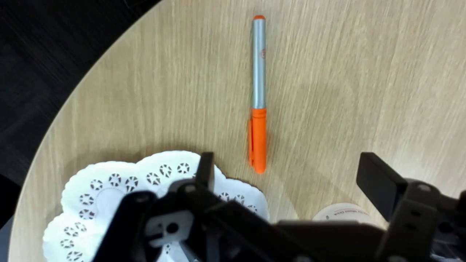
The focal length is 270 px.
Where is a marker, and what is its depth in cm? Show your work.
Location: (256, 126)
Edge pixels: (257, 172), (258, 15)
Size in the image = √((258 − 257)² + (172 − 15)²) = 157 px
True size ≈ 14.1 cm
Depth = focal length × true size ÷ size in the image = 270 × 14.1 ÷ 157 = 24.2 cm
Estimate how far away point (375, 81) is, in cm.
24.8
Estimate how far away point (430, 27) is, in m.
0.236
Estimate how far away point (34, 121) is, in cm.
99.0
